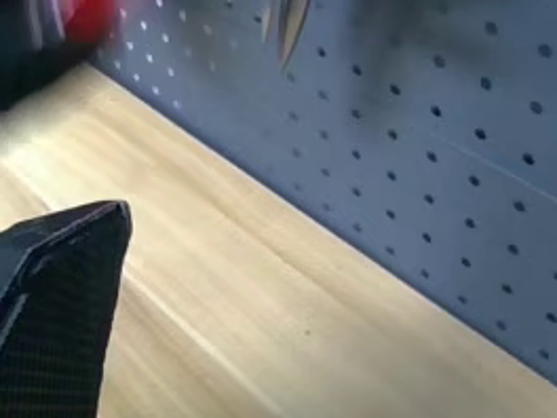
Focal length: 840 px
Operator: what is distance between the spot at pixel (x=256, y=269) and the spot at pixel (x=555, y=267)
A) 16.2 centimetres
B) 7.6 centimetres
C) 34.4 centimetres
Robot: A) 16.2 centimetres
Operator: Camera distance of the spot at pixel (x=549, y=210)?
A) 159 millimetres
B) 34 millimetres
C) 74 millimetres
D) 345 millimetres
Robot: D) 345 millimetres
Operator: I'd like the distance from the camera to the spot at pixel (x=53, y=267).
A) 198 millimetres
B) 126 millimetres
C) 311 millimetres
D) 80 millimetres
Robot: D) 80 millimetres
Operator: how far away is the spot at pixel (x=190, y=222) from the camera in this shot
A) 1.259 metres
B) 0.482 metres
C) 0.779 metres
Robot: B) 0.482 metres
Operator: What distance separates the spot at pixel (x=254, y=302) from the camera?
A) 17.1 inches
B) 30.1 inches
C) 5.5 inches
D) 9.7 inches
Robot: A) 17.1 inches
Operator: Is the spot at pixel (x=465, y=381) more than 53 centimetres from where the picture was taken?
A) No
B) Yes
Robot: A) No
